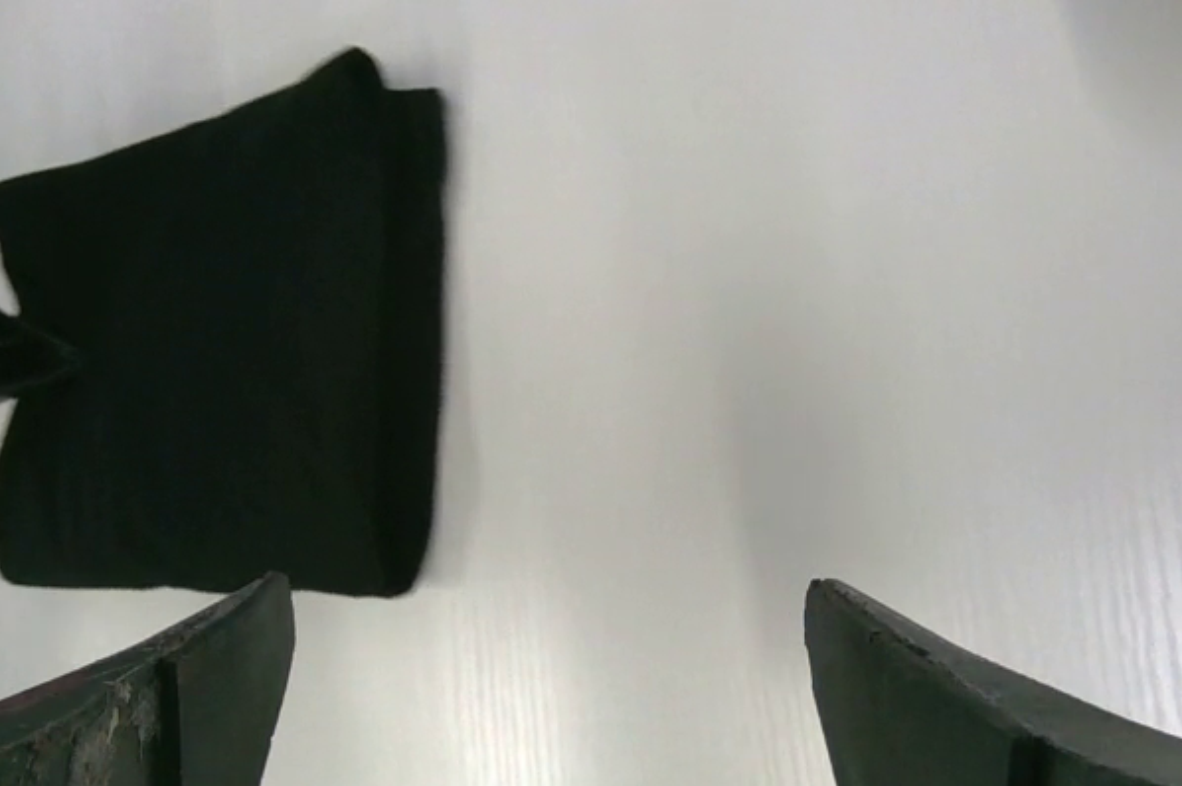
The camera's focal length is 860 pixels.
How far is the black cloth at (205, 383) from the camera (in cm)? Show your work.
Real size ≈ 21.6 cm
Edge pixels: (202, 589), (211, 120)
Apparent size = √((211 - 202)² + (589 - 120)²) = 469 px
Distance from the camera = focal length × real size / apparent size = 860 × 21.6 / 469 = 39.6 cm
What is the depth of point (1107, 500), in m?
0.26
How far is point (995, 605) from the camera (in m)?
0.27
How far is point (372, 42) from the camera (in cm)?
39.4
